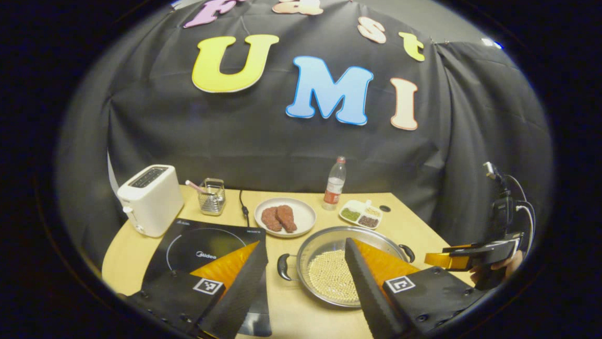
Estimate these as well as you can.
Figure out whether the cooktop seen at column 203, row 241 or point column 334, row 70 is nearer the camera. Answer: cooktop seen at column 203, row 241
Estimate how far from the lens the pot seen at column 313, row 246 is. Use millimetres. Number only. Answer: 393
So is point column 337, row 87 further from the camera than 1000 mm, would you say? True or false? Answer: false
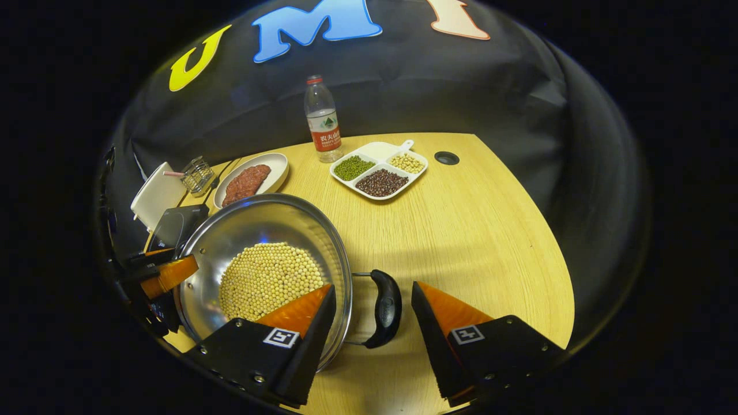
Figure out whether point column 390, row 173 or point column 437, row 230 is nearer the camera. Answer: point column 437, row 230
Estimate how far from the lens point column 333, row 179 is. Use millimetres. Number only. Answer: 361
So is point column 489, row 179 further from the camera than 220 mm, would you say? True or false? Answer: true
